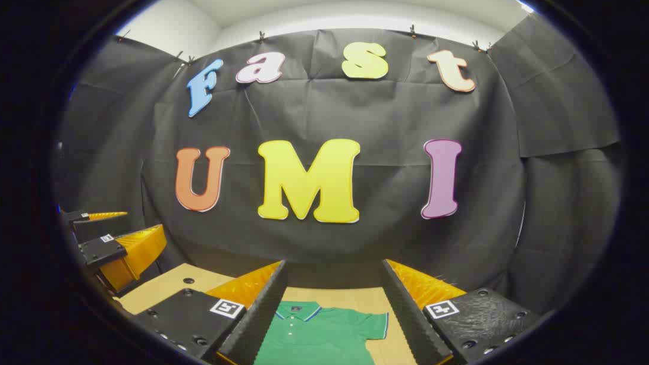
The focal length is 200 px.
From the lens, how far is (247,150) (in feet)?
2.168

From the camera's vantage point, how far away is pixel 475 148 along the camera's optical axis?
573 mm

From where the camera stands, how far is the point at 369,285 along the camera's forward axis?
65.7cm

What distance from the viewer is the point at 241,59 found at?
72.1cm

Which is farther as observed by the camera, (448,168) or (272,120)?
(272,120)

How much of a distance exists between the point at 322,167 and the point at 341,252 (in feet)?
1.107

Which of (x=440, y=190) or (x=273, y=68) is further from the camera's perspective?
(x=273, y=68)

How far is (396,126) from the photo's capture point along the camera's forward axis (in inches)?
24.83

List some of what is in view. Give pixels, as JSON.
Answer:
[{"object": "sleeve", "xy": [371, 324]}]

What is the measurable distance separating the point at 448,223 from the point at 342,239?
39.9 centimetres

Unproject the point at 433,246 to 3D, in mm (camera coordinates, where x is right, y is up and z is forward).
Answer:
(413, -282, 604)

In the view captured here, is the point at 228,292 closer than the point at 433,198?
Yes

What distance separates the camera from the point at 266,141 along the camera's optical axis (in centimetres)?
65.7

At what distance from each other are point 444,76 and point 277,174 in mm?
884

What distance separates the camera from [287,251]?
62.7cm

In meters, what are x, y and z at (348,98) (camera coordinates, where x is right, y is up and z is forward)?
(0.088, 0.368, 0.666)

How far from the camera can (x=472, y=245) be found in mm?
555

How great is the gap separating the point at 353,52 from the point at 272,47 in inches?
16.91
